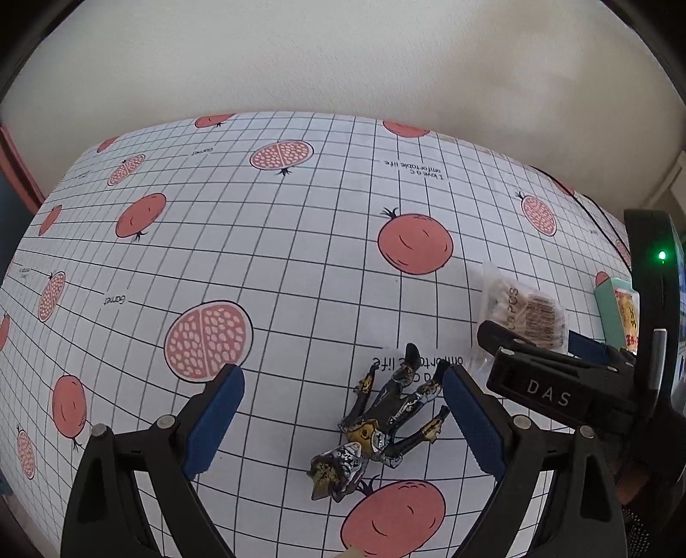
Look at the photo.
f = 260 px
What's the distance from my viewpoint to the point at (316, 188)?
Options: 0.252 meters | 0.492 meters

0.252 meters

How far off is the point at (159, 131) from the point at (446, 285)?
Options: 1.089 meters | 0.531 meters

0.531 meters

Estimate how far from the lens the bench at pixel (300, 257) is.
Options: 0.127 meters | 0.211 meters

0.211 meters

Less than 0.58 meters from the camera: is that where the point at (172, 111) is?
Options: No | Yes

Yes

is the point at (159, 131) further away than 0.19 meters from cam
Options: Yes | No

Yes

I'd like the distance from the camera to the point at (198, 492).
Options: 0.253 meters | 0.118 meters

0.118 meters

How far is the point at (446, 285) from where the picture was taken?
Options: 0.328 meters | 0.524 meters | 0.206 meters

0.206 meters

